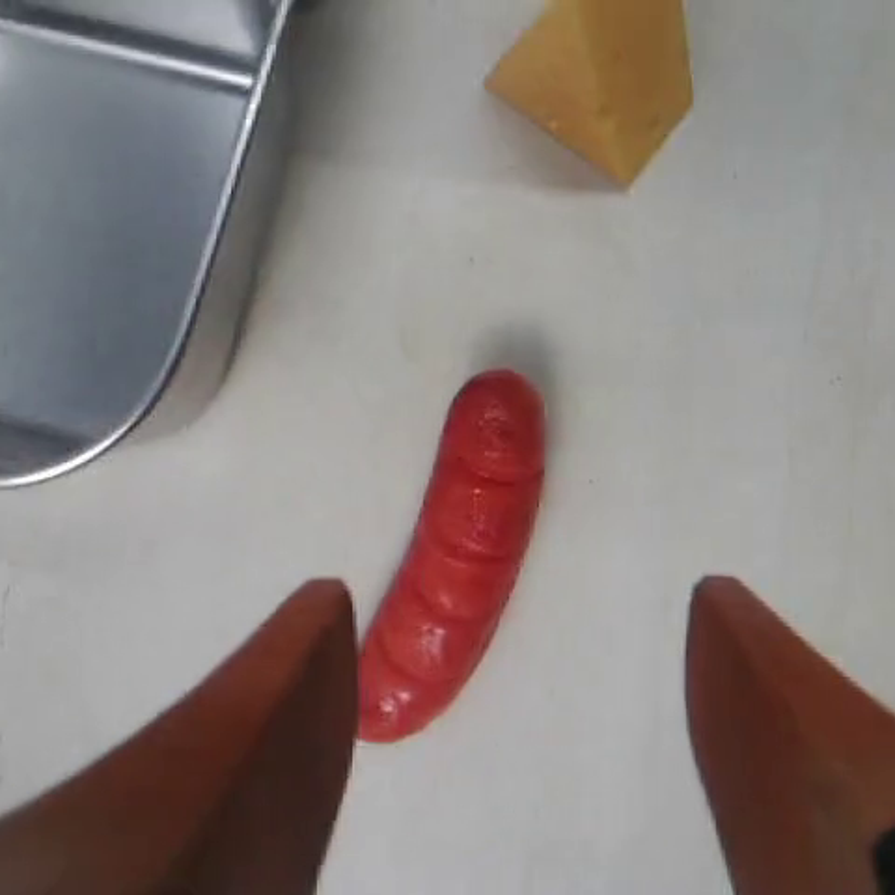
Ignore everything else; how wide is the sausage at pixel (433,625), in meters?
0.027 meters
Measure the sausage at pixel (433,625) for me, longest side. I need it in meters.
0.093 meters
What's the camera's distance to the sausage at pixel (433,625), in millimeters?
217 millimeters
